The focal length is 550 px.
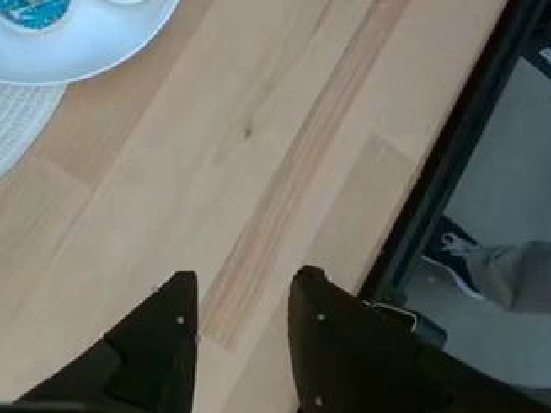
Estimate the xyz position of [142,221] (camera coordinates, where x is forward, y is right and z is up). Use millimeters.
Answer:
(333, -84, -10)

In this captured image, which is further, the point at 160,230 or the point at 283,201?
the point at 283,201

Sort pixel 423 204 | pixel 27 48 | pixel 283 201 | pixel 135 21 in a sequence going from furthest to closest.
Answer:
pixel 423 204, pixel 283 201, pixel 135 21, pixel 27 48

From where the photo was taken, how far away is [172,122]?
34.3 cm

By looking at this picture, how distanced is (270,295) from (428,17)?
238 millimetres

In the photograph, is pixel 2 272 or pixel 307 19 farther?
pixel 307 19

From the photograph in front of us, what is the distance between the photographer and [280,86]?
375 millimetres

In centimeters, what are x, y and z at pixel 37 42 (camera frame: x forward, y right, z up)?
(30.1, -13.9, 9.7)

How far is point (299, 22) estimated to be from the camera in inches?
15.07

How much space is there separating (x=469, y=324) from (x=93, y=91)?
4.478 feet

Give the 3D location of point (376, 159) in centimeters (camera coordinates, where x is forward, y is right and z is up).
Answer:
(40.4, 6.9, 3.3)

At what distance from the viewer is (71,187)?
1.035 ft

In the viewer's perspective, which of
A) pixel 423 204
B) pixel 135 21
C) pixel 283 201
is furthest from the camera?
pixel 423 204

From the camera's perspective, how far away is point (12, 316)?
0.981 feet

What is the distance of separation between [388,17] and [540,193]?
1.341 meters

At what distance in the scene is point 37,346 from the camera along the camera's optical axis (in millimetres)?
304

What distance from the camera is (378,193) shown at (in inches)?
15.91

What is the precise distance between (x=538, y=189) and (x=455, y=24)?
1.291 m

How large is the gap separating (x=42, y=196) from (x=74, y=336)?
0.087m

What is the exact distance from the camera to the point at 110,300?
1.061 feet

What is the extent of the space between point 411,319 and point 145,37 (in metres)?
0.233

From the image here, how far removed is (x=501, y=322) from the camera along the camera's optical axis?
153.7 centimetres

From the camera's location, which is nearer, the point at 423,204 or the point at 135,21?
the point at 135,21
